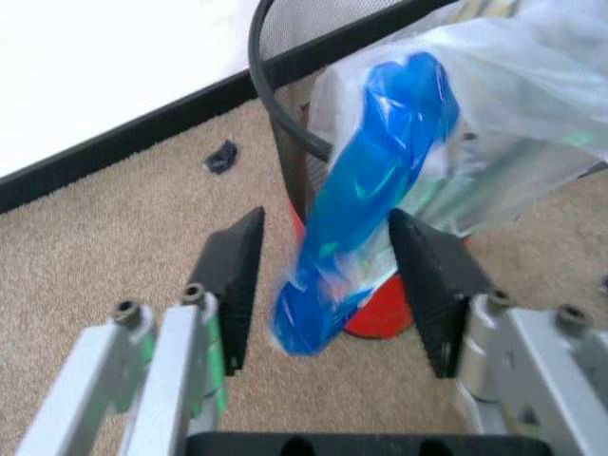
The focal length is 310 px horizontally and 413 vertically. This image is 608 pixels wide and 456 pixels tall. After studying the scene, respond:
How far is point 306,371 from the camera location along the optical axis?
388mm

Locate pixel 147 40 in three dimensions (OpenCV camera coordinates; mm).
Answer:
(-235, -219, 471)

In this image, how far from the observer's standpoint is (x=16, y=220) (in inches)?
20.67

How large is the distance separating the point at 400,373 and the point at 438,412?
0.051 metres

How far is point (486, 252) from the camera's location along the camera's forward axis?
434mm

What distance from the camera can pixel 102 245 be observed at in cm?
49.3

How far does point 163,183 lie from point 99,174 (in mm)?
127

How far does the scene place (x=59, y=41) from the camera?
427 millimetres

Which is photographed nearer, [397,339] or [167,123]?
[397,339]

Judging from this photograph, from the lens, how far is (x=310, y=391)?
0.377 m

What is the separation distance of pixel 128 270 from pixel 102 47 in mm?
250

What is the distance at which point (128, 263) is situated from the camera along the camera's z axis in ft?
1.558

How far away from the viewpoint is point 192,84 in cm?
54.1

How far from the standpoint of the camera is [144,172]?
0.548 m

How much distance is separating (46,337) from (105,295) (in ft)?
0.277

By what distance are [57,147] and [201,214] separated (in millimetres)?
256

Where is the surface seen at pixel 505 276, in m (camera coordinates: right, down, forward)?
(0.279, 0.047, 0.418)

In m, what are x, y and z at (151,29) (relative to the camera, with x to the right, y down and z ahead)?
(-0.226, -0.228, 0.464)

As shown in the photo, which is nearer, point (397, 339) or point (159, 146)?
point (397, 339)

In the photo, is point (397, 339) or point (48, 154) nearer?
point (397, 339)

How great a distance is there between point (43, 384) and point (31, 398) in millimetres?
16
